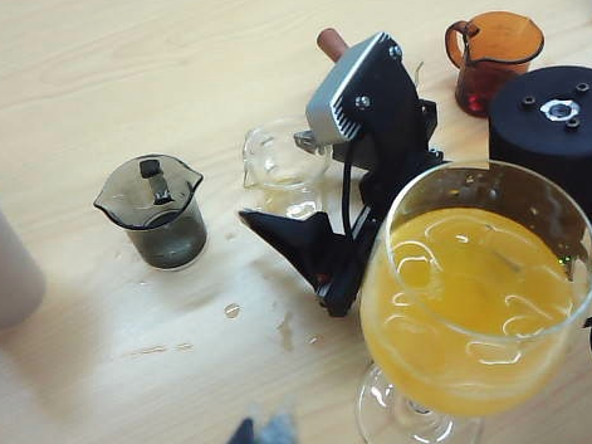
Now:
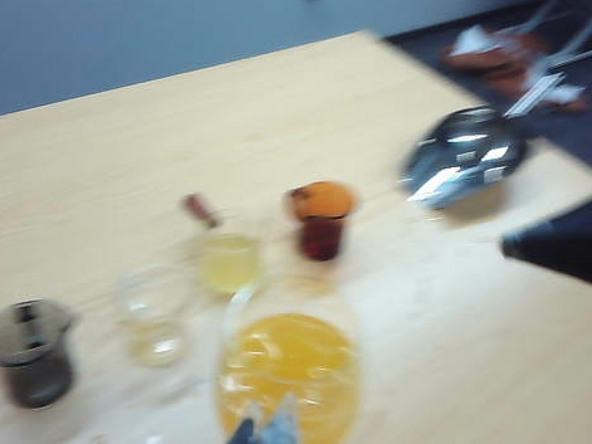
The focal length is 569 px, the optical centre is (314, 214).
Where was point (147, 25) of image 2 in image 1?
out of view
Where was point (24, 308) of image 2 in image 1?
[147, 162]
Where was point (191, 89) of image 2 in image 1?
out of view
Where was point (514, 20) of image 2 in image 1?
out of view
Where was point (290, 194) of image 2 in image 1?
[453, 29]
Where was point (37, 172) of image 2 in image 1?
[160, 1]
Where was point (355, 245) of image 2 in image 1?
hidden
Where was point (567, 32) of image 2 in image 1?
out of view
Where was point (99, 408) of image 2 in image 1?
[232, 274]
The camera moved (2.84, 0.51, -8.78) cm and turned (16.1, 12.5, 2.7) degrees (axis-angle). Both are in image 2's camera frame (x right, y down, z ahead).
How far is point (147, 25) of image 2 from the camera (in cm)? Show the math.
Same point in image 1: out of view, so can't triangulate
Depth ~ 189.7 cm
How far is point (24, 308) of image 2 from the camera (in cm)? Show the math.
Same point in image 1: (147, 162)
Lens distortion: small
Corrected for the turn = (147, 162) rotated by (-16.1, -12.5, -2.7) degrees = (-3, 339)
Shift in y = 339 - 308 = 31 px
Pixels from centre = 339 - 214 = 125 px
Depth = (focal length * move down - pixels from centre * move ahead) / shift = (569 * 0.51 - 125 * (-8.78)) / 31 = (290.19 - (-1097.5)) / 31 = 1387.69 / 31 = 44.8 cm
